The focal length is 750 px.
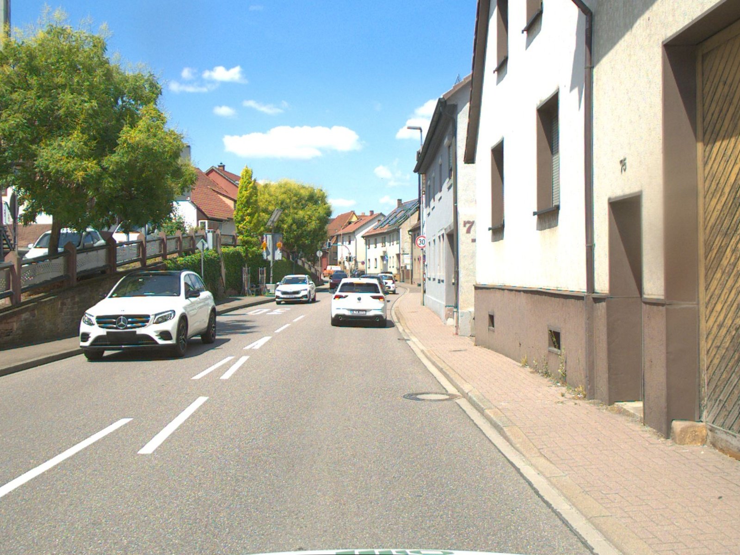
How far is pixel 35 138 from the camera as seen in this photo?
1695 centimetres

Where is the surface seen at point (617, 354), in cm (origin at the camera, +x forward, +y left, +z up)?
(821, -270, -81)

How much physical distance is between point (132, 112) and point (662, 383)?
615 inches

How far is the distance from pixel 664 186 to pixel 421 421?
11.0 feet

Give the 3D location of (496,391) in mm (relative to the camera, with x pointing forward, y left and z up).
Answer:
(9661, -1619, -1403)

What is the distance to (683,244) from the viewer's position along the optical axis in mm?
6790

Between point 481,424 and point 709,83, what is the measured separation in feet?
12.6

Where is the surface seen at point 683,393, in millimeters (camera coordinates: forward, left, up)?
(6754, -2809, -991)

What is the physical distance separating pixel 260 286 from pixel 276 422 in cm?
4249

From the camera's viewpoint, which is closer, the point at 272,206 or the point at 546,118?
the point at 546,118

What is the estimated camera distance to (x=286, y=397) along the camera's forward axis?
9607mm

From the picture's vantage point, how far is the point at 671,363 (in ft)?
22.2

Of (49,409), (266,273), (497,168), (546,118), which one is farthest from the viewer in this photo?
(266,273)

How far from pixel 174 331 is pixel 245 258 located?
32.0 m

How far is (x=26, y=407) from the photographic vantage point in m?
8.86

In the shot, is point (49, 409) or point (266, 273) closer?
point (49, 409)

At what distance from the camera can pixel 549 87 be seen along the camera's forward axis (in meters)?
10.7

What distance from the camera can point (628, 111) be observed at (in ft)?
25.1

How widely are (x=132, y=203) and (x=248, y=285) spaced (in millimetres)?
26125

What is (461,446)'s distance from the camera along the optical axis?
6953mm

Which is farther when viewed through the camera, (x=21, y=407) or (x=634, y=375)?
(x=21, y=407)

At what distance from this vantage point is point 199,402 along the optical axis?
9068 millimetres

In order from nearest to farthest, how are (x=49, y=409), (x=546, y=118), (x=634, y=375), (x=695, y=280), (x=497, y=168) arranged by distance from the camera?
1. (x=695, y=280)
2. (x=634, y=375)
3. (x=49, y=409)
4. (x=546, y=118)
5. (x=497, y=168)
